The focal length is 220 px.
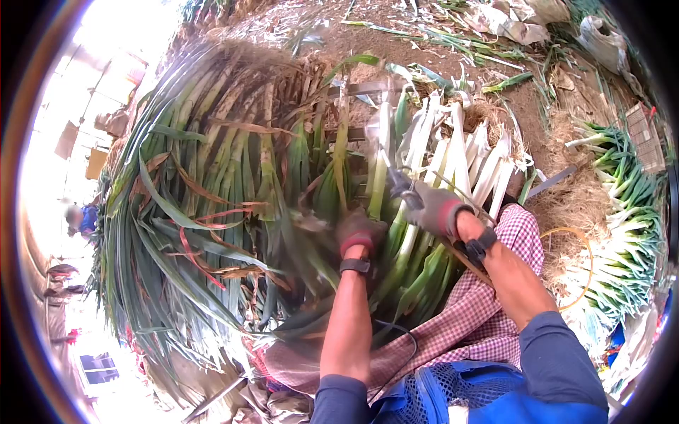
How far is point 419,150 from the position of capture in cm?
51.1

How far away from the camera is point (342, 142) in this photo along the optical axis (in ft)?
1.860

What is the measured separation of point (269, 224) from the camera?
17.53 inches

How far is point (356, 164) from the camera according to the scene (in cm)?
87.9

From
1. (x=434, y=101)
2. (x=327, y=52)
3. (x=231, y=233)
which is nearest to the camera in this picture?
(x=231, y=233)

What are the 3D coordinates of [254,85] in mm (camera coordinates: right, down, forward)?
(-264, -344, 454)

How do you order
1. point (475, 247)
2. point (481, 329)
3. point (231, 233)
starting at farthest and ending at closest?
1. point (231, 233)
2. point (481, 329)
3. point (475, 247)

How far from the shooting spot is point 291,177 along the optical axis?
21.25 inches

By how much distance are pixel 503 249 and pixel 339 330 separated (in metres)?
0.286

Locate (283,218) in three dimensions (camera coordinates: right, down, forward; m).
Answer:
(-0.162, 0.009, 0.478)

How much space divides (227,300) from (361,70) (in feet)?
3.694

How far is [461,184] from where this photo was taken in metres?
0.442

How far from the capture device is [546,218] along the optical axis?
65.9cm

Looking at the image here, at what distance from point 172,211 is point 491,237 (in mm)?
531

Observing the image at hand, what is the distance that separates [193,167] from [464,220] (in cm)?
50.7

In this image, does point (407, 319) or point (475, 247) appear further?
point (407, 319)

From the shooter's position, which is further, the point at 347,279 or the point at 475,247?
the point at 347,279

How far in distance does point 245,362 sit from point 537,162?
4.417 ft

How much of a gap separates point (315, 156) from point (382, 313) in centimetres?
45.4

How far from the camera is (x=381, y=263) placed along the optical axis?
45.8 cm

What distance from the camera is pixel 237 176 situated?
1.387 ft

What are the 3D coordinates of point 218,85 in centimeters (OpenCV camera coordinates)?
(-33.6, -32.2, 38.6)

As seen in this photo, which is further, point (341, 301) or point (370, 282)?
point (370, 282)
